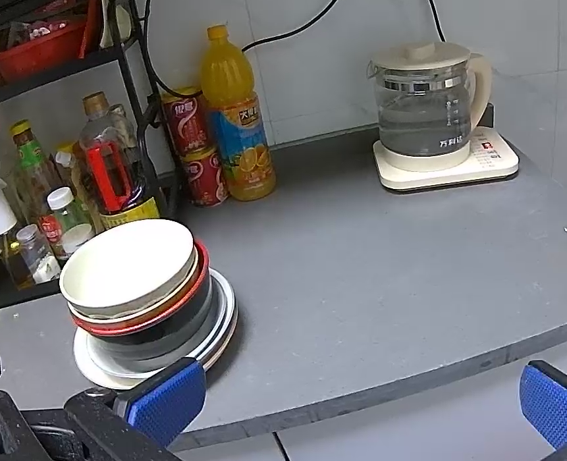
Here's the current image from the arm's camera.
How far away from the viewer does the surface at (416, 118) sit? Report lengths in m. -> 0.679 m
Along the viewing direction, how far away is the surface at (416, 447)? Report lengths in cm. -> 54.1 cm
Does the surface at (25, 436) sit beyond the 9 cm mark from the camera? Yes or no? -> No
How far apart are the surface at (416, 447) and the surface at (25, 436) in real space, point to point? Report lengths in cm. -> 56.3 cm
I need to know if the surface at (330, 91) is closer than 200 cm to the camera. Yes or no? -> Yes
